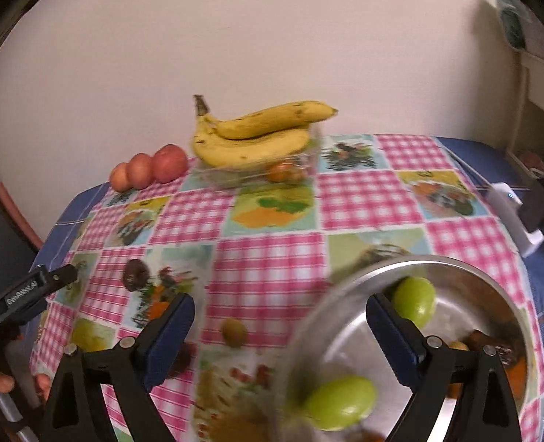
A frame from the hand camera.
**Question:** Which sits further from the lens, the kiwi at column 233, row 332 or the dark fruit at column 136, row 274?
Options: the kiwi | the dark fruit
**Answer:** the dark fruit

**Question:** What's the distance to pixel column 341, row 420 from the camera position?
Options: 0.047 meters | 0.098 meters | 0.068 meters | 0.033 meters
**Answer:** 0.098 meters

**Question:** the depth at pixel column 262, row 155?
Options: 0.442 meters | 0.283 meters
**Answer:** 0.283 meters

